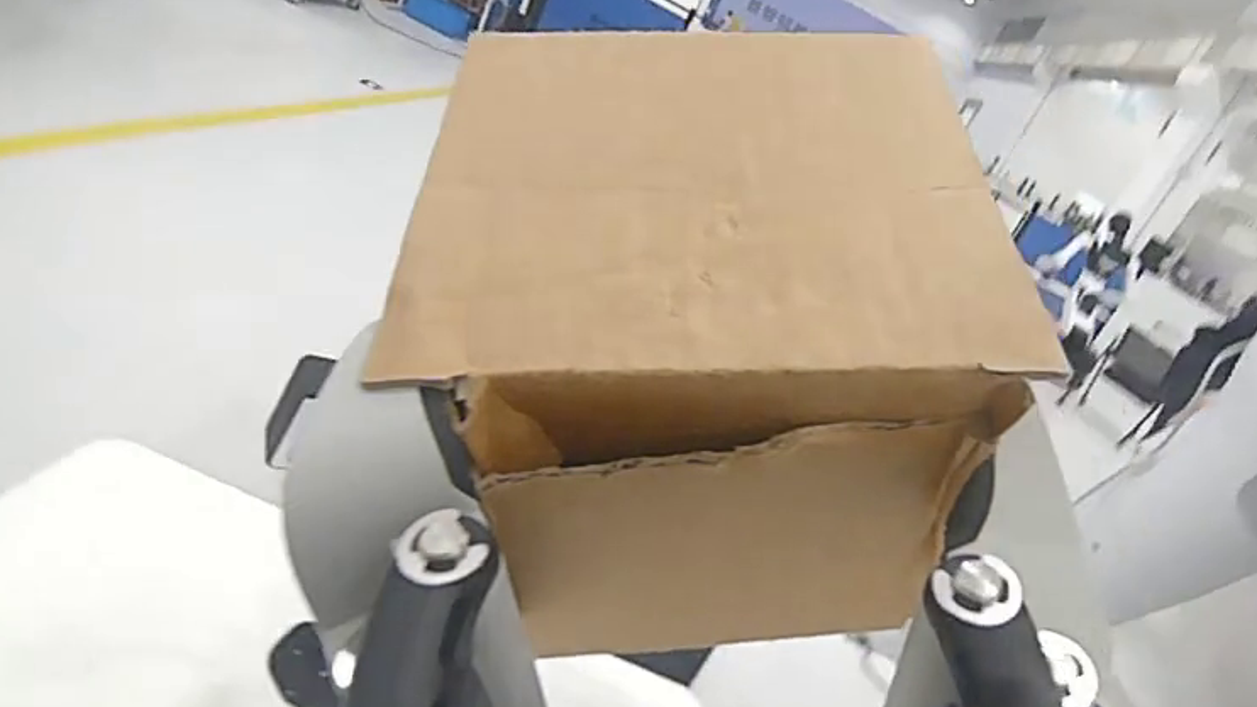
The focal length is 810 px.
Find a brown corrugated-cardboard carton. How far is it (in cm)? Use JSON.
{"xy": [703, 241], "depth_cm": 10.6}
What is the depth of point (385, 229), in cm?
305.9
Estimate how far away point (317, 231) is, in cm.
276.6
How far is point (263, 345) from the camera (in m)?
2.077
